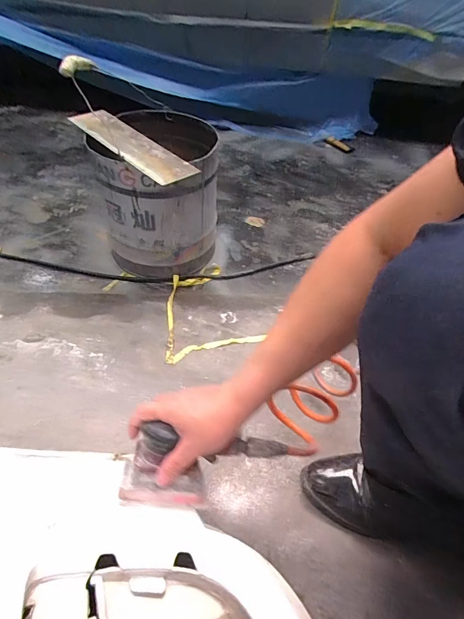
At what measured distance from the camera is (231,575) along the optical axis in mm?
339

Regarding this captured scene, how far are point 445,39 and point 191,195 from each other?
1313 mm

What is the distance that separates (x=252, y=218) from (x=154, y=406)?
2.781ft

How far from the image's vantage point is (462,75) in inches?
55.63

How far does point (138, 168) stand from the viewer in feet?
2.327

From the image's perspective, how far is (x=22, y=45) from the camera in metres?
1.651

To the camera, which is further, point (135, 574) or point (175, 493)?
point (175, 493)

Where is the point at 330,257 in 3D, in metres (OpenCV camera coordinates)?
(0.090, -0.047, 0.324)

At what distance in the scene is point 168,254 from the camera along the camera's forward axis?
2.851 feet

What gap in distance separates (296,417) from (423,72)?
153.6cm

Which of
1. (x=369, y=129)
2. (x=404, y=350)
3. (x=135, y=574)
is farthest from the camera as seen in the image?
(x=369, y=129)

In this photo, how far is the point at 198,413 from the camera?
37.6 centimetres

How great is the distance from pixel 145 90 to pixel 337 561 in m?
1.862

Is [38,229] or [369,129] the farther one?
[369,129]

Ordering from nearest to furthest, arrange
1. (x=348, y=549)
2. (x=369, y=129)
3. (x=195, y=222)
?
(x=348, y=549) → (x=195, y=222) → (x=369, y=129)

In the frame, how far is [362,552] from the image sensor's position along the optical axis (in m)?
0.457

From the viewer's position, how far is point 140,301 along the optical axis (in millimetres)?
872

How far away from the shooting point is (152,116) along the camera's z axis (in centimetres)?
92.8

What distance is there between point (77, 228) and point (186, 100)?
0.953 m

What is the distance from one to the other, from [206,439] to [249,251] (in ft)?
2.340

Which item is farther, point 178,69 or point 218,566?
point 178,69

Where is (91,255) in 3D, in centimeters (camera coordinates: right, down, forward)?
(-39.4, -15.1, 100.2)

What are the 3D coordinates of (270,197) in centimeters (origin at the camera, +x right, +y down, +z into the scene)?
(13.1, -38.6, 122.9)
